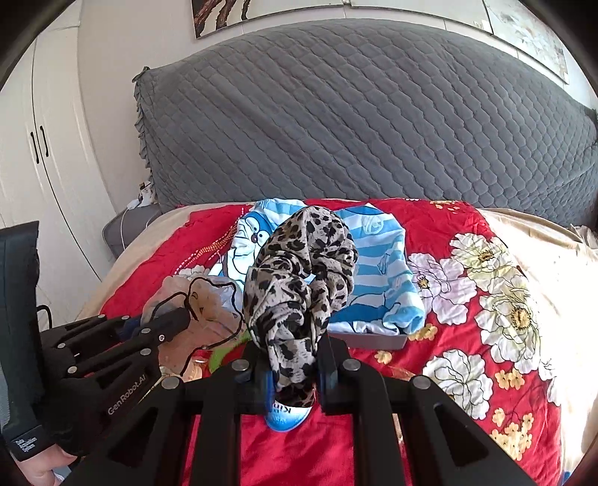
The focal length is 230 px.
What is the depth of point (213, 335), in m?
0.17
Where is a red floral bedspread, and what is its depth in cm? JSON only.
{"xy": [478, 343], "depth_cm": 21.8}
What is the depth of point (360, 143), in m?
0.56
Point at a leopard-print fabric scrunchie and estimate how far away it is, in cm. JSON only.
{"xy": [287, 313], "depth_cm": 8.5}
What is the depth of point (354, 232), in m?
0.39
